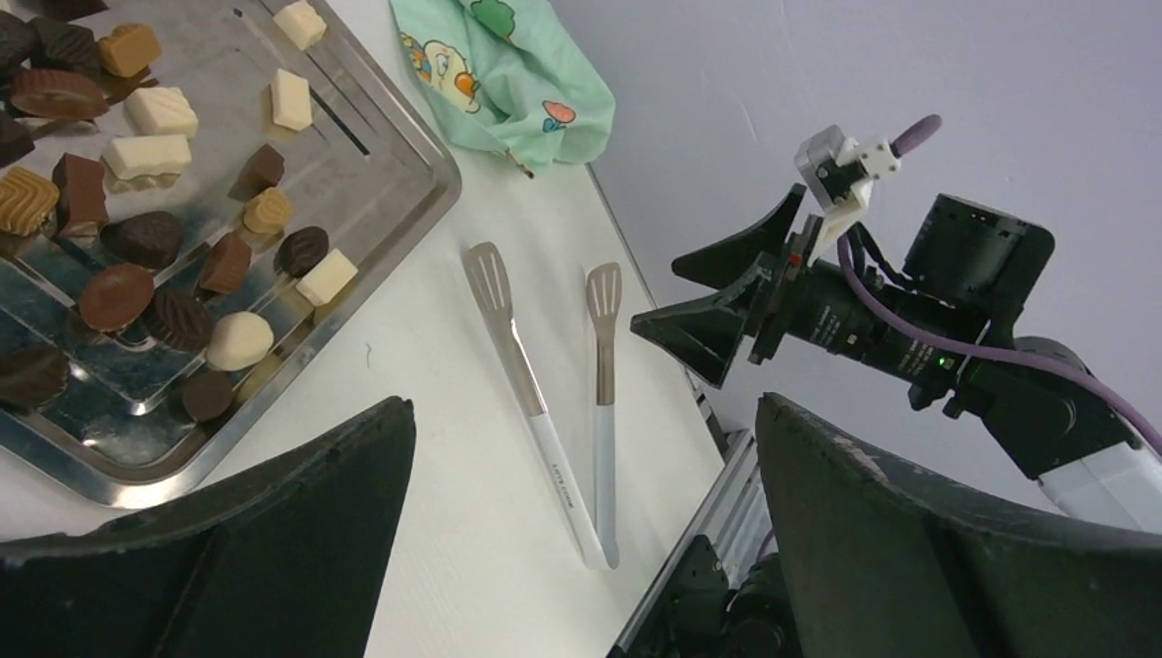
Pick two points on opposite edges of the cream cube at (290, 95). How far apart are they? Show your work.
Physical size ~ 4.0 cm
Edge pixels: (289, 72), (292, 129)
Apparent size = sqrt((292 - 289)**2 + (129 - 72)**2) = 57 px
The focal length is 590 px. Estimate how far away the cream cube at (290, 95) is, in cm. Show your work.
Distance = focal length * physical size / apparent size = 590 * 4.0 / 57 = 41.4 cm
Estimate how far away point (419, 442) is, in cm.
41.1
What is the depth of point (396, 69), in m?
0.496
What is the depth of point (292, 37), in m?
0.422
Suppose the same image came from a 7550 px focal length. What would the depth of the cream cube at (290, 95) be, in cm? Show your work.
Distance = focal length * physical size / apparent size = 7550 * 4.0 / 57 = 529.8 cm
